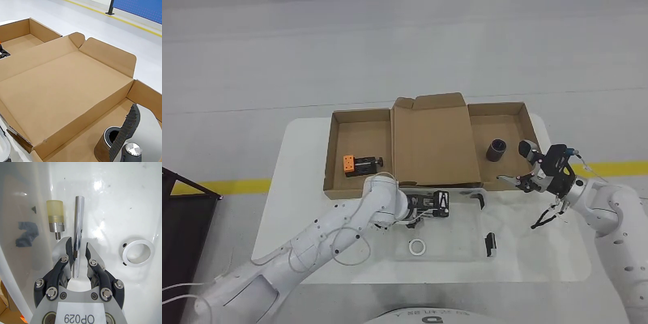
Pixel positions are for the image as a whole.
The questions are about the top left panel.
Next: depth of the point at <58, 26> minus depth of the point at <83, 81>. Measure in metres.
2.090
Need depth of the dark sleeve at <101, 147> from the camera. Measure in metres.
0.263
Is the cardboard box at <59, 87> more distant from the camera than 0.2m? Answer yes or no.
yes
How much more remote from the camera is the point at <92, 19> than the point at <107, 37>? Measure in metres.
0.458
